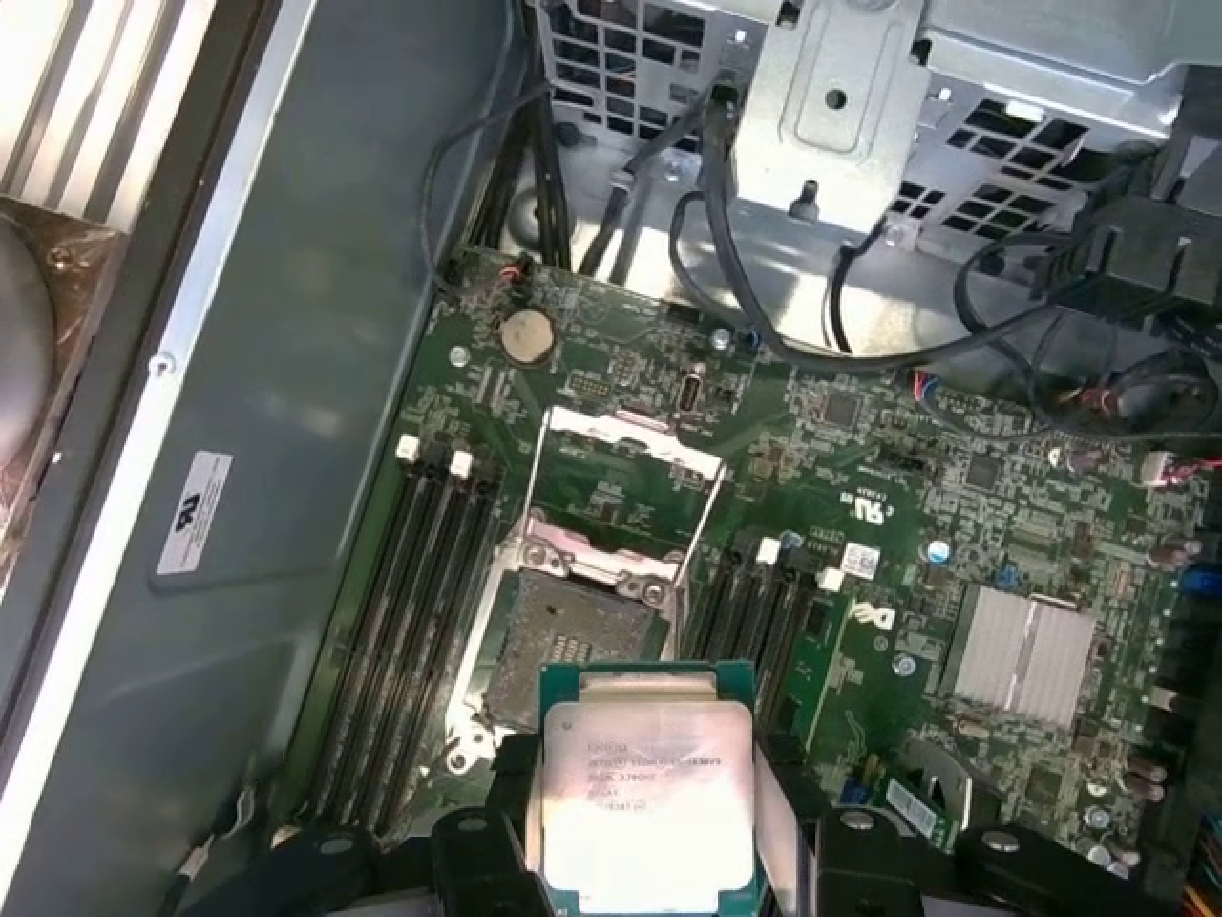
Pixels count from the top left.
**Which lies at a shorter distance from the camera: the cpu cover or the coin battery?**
cpu cover

